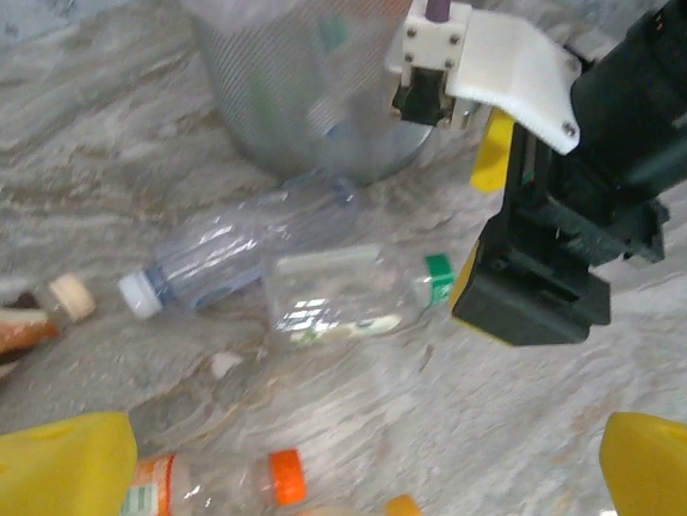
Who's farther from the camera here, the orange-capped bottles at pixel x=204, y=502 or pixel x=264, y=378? Pixel x=264, y=378
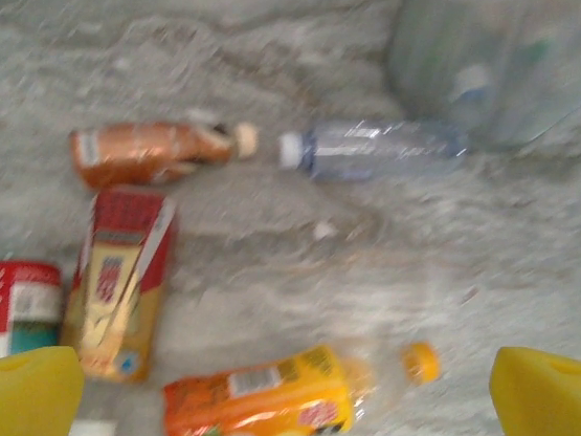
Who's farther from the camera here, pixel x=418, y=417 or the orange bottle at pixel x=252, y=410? Pixel x=418, y=417
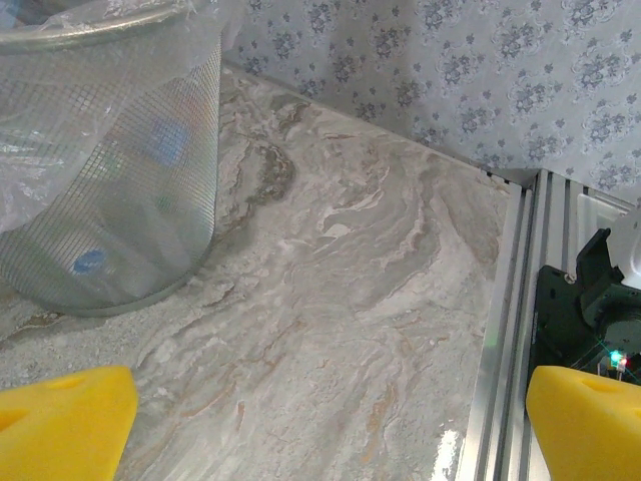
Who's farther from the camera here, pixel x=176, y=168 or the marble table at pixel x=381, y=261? The marble table at pixel x=381, y=261
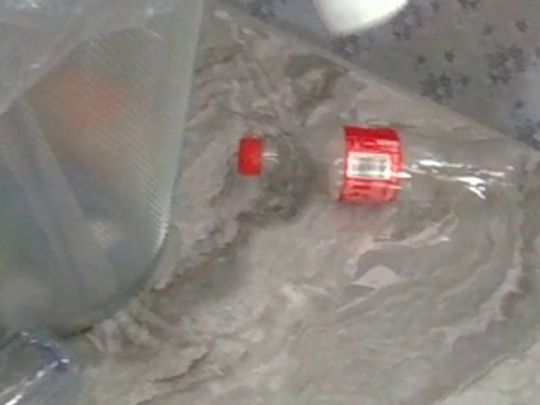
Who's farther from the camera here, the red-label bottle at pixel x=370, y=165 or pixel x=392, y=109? Pixel x=392, y=109
